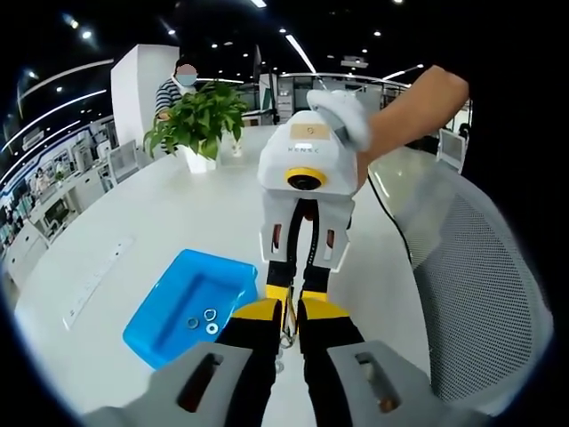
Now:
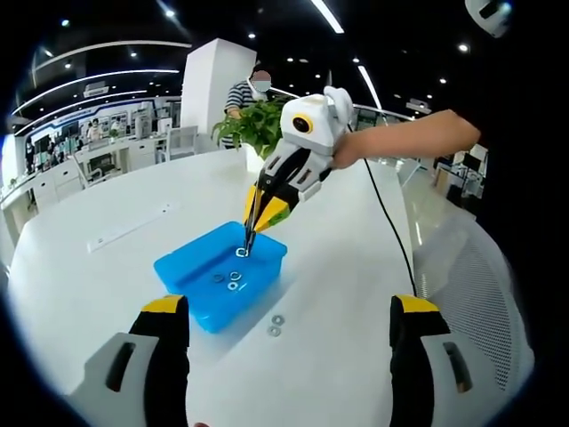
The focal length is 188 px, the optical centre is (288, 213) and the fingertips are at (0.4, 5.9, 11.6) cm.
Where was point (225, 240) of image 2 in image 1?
[186, 274]
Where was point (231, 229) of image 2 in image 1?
[188, 260]
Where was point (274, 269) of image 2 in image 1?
[249, 294]
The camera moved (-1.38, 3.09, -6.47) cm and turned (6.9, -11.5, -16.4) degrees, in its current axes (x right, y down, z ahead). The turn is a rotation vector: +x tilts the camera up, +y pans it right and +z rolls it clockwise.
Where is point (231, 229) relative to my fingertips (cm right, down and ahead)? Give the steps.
In image 1: (188, 260)
Lens distortion: large, but it has little effect on this depth
Corrected for the turn = (188, 260) rotated by (-6.9, 11.5, 16.4) degrees = (218, 256)
Shift in y = 256 - 229 = 27 px
Pixels from centre = 256 - 213 = 43 px
Depth = (focal length · move down - pixels from centre · move ahead) / shift = (188 · 3.09 - 43 · (-6.47)) / 27 = (580.92 - (-278.21)) / 27 = 859.13 / 27 = 31.8 cm
Right of the camera ≈ -9.9 cm
Down from the camera ≈ 2.8 cm
From the fingertips = (right, down, depth) - fingertips = (-9.9, 2.8, 31.8) - (0.4, 5.9, 11.6) = (-10.3, -3.1, 20.2) cm
Between the fingers? no
